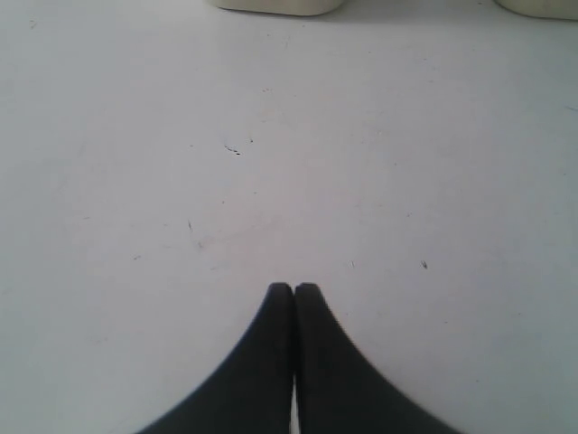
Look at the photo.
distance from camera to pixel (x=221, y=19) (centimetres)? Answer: Pixel (x=221, y=19) sits about 44.5 cm away.
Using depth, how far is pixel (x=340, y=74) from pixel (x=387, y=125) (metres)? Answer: About 0.074 m.
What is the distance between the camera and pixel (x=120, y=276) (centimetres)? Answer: Close to 24.6 cm.
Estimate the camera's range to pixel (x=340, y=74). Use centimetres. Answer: Roughly 38.3 cm.
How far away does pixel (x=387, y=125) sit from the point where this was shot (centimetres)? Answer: About 33.8 cm.
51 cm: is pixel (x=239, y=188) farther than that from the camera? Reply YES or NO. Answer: NO
